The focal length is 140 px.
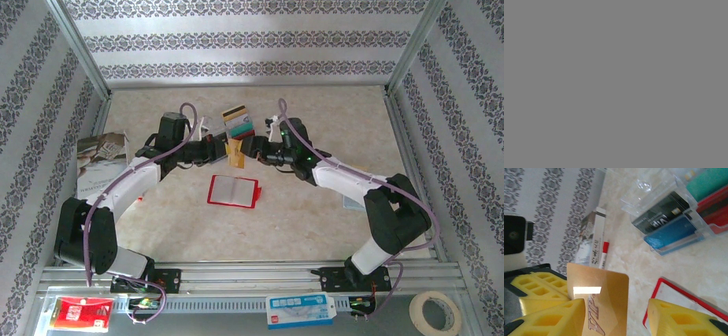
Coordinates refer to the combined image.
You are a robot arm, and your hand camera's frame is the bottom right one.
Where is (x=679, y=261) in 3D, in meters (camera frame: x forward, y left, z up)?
(0.247, -0.113, -0.014)

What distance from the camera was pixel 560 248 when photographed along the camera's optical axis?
2.091ft

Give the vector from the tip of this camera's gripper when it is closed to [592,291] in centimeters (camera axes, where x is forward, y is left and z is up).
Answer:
(0.7, 1.8, 0.8)

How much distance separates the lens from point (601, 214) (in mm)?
533

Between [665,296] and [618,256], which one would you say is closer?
[665,296]

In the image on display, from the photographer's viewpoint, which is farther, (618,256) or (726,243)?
(618,256)

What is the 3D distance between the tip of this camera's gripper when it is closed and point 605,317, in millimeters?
15

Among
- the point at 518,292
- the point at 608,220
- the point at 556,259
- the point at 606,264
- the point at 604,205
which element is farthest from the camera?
the point at 556,259

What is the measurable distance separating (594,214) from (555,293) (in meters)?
0.458

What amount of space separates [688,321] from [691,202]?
17.4 cm

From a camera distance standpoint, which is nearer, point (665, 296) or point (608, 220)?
point (665, 296)

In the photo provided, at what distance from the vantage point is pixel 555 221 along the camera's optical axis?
0.612 meters

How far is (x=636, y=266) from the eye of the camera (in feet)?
1.114

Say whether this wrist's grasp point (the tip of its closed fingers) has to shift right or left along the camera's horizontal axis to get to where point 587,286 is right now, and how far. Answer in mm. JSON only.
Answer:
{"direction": "left", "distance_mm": 22}

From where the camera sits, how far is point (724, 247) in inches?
7.59

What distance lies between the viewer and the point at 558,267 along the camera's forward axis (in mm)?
644

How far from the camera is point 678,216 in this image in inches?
8.03

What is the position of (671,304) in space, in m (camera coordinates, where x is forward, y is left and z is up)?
(0.079, -0.032, -0.030)

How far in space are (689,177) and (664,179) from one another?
0.034 metres

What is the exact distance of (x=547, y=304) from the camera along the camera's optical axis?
0.354 ft

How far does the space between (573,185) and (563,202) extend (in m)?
0.094

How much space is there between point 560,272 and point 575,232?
20.1 cm

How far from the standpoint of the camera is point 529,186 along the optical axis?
54.5 cm

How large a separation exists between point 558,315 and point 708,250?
223 millimetres

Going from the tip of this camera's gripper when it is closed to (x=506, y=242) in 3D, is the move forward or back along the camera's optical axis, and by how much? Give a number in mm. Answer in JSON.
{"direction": "forward", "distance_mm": 43}

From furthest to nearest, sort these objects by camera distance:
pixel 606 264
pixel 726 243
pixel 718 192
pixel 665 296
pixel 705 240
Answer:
pixel 606 264, pixel 665 296, pixel 705 240, pixel 726 243, pixel 718 192

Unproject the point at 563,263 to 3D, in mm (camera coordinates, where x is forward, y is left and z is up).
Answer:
(653, 249, -45)
